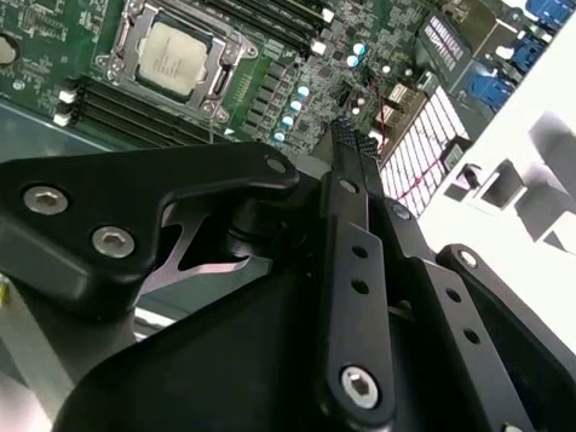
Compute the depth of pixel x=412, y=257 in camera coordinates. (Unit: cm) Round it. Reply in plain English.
Pixel x=412, y=257 lies at roughly 10 cm from the camera.

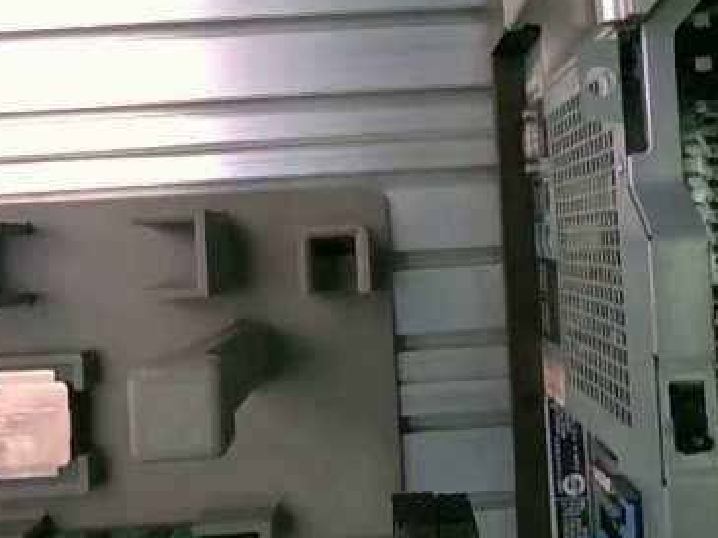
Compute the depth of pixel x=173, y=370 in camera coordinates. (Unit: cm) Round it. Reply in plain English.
Pixel x=173, y=370 lies at roughly 24 cm from the camera.

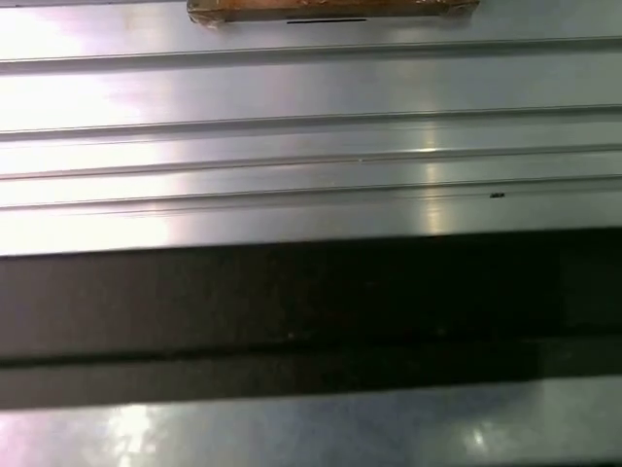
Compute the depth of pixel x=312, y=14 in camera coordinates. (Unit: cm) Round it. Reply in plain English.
Pixel x=312, y=14 lies at roughly 21 cm from the camera.

